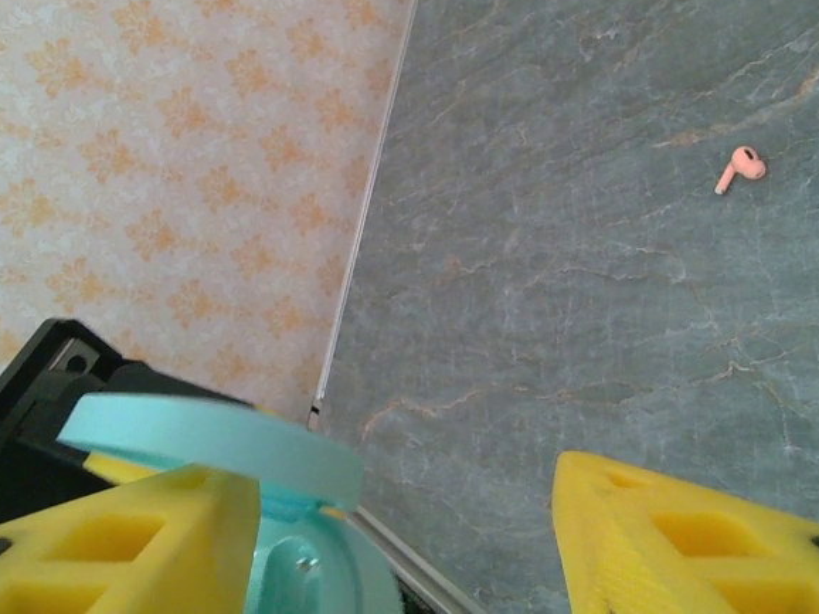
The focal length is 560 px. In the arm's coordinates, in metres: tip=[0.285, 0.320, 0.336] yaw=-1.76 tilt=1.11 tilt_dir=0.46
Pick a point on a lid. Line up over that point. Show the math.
Lid: at (216, 445)
Going straight down, the gripper lands at: (406, 477)
Gap right in the picture ≈ 0.000 m
Gap up in the picture ≈ 0.005 m
Picture right, in the arm's axes = (cos(yaw), sin(yaw)) = (cos(-1.76), sin(-1.76)) = (-0.188, -0.982)
Picture up, in the arm's axes = (-sin(yaw), cos(yaw)) = (0.982, -0.188)
Move = gap right × picture right + gap up × picture up = 0.000 × (-0.188, -0.982) + 0.005 × (0.982, -0.188) = (0.005, -0.001) m
Goal = tip + move = (0.285, 0.320) + (0.005, -0.001) = (0.290, 0.319) m
Distance to move = √(0.005² + (-0.001)²) = 0.005 m
Lined up before moving (within 0.02 m)? 0.005 < 0.02, so yes
